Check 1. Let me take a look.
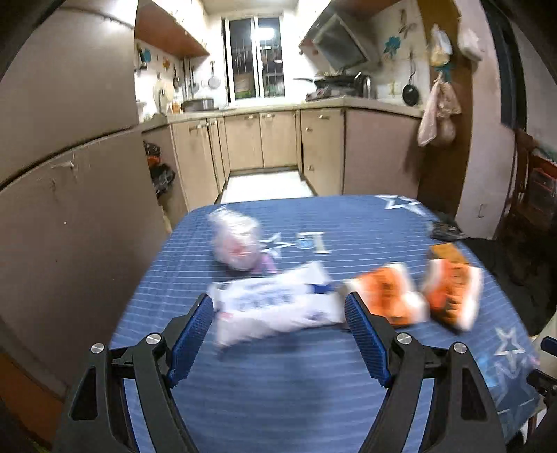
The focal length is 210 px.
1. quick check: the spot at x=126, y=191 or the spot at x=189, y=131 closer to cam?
the spot at x=126, y=191
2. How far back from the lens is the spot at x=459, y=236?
approximately 30.1 cm
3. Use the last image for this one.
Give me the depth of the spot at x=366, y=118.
approximately 83.7 cm
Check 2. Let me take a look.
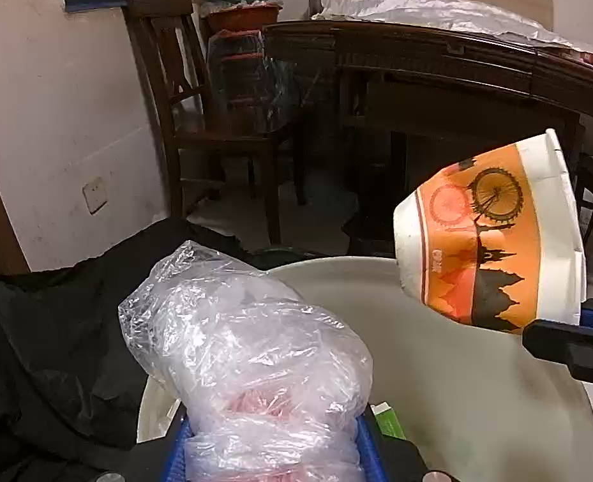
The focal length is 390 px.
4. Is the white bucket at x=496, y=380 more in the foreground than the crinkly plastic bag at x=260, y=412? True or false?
false
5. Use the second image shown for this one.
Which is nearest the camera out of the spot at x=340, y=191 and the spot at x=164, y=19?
the spot at x=164, y=19
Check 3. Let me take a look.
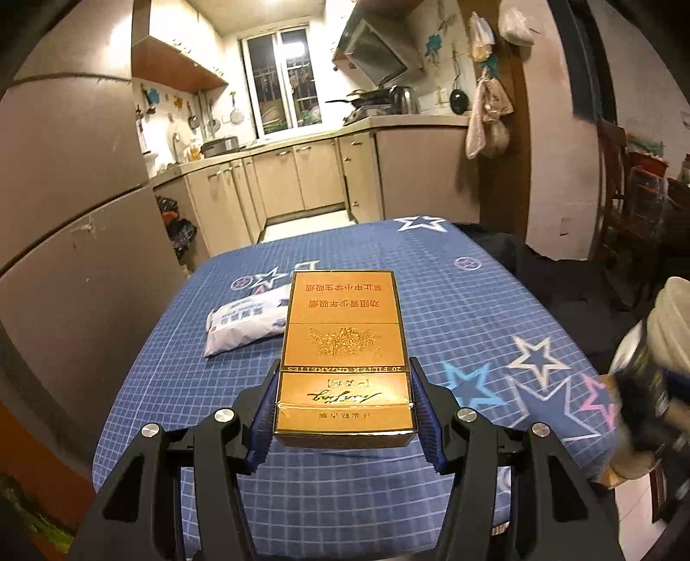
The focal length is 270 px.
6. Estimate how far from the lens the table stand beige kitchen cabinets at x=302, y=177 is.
approximately 237.6 cm
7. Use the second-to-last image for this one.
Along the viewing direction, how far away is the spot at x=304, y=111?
approximately 151.3 cm
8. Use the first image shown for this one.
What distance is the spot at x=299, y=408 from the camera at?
approximately 14.4 cm
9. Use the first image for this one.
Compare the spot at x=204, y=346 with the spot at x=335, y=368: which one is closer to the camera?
the spot at x=335, y=368
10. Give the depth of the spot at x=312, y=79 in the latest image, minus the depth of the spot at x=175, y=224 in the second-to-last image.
107.6 cm
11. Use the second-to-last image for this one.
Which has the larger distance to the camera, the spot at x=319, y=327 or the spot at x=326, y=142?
the spot at x=326, y=142
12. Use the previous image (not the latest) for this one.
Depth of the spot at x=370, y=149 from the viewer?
approximately 148.4 cm
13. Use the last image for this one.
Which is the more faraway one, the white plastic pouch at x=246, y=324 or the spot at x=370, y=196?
the spot at x=370, y=196
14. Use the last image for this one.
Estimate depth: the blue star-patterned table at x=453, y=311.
approximately 30.3 cm
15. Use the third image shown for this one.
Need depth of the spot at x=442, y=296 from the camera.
approximately 33.1 cm
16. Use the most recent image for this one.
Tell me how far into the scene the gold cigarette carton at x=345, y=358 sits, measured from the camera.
approximately 10.8 cm
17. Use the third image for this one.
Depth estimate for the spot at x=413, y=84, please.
approximately 140.6 cm
